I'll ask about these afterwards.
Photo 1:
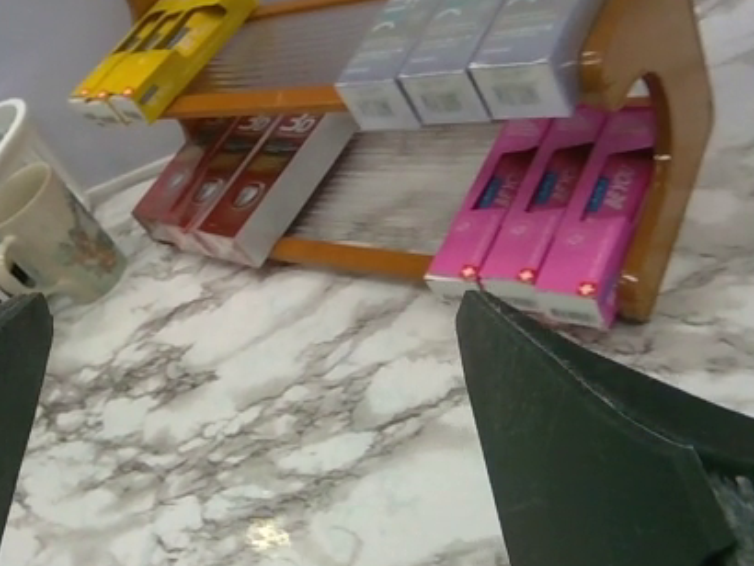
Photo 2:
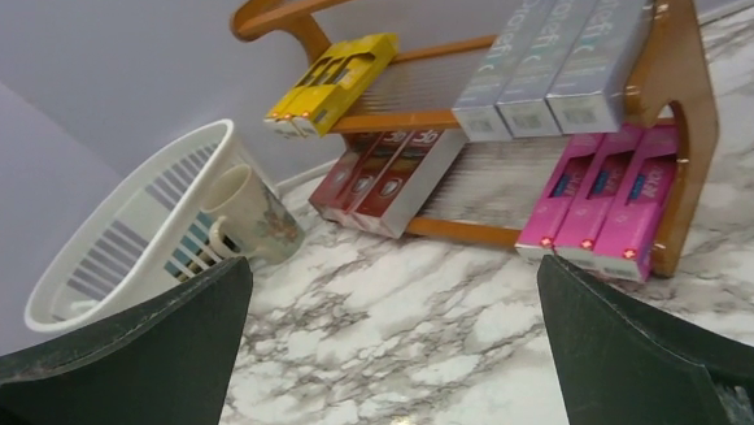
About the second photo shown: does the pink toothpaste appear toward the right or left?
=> right
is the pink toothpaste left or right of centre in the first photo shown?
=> right
